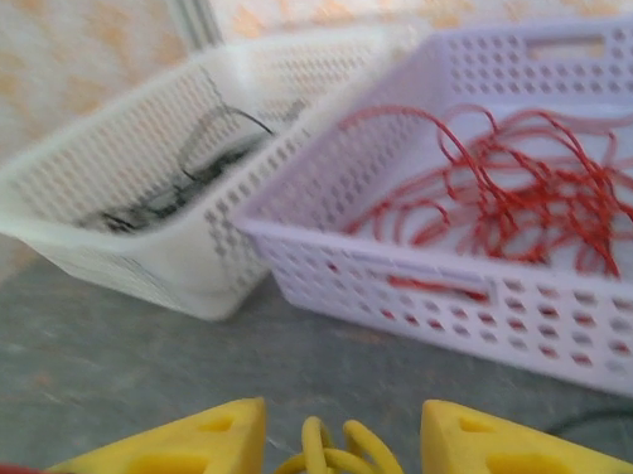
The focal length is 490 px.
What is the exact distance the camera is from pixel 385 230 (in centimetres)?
38.1

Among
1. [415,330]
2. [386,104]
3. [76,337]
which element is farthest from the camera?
[386,104]

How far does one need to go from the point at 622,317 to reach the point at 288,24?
54.9 cm

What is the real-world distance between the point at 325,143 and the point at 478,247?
5.16 inches

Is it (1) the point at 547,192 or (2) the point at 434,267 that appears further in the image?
(1) the point at 547,192

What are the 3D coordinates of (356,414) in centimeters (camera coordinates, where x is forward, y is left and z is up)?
(26.5, -2.2, -9.6)

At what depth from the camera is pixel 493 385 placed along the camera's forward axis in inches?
10.03

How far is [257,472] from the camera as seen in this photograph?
0.299ft

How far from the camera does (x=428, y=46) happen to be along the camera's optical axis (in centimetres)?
47.5

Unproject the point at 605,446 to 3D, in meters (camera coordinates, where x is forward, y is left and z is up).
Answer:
(0.214, -0.131, -0.096)

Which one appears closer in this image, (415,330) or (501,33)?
(415,330)

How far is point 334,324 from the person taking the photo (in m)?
0.323

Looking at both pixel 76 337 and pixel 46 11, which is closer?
pixel 76 337

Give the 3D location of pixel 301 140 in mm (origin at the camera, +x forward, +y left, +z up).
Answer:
(334, 9, 65)

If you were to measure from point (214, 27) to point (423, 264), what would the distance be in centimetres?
59.4

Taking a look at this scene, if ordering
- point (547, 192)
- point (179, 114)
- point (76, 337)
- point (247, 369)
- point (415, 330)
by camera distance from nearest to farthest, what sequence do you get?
point (415, 330), point (247, 369), point (547, 192), point (76, 337), point (179, 114)

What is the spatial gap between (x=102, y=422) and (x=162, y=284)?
9.3 centimetres

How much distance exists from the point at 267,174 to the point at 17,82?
39.7 centimetres

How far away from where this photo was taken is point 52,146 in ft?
1.478

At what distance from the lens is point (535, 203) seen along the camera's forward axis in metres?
0.346

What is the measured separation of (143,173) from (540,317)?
0.417m

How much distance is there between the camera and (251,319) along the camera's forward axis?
0.349 m

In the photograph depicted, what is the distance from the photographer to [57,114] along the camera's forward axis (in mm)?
586
